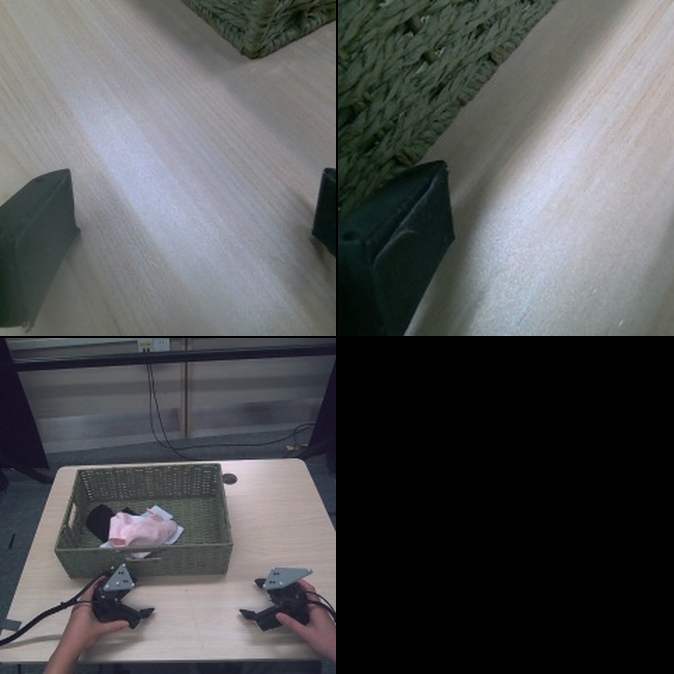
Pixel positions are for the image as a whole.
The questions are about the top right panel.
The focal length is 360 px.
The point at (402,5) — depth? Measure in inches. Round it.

3

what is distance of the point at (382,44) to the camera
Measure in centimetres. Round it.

9

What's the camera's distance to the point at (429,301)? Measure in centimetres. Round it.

10

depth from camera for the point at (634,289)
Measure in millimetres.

90

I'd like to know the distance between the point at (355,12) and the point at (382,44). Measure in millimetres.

9

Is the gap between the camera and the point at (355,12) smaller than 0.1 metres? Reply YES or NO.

YES

